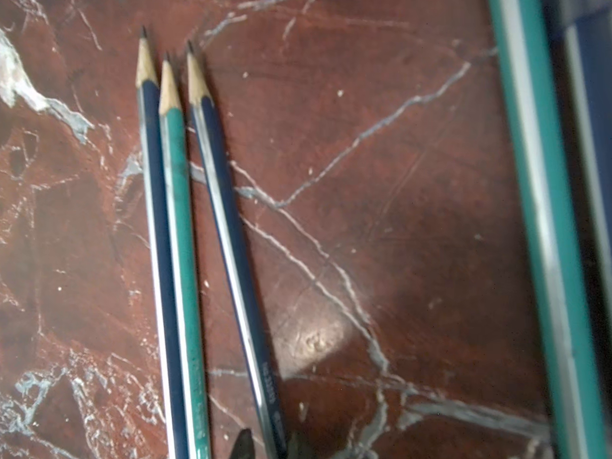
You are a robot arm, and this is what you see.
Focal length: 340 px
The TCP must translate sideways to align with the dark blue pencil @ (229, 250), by 13 mm to the left.
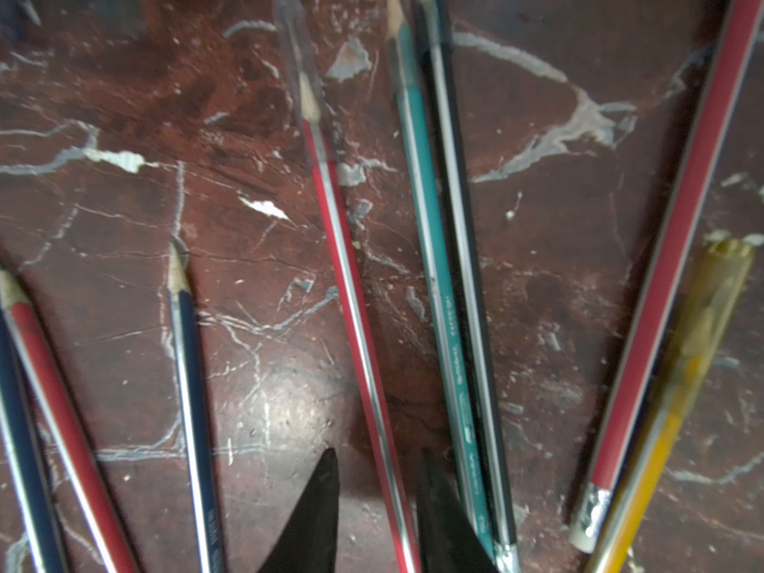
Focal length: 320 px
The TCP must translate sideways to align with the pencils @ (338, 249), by 12 mm to the left.
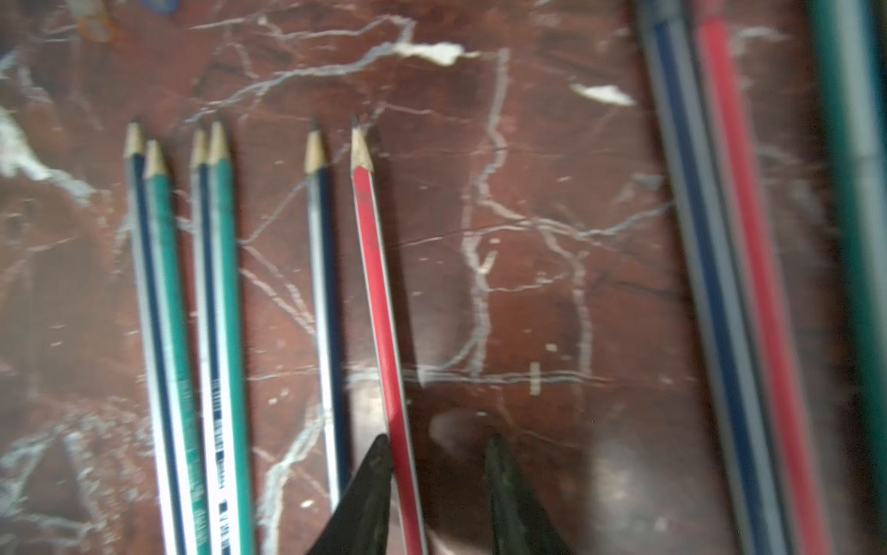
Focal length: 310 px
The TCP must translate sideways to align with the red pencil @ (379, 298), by 19 mm to the left.
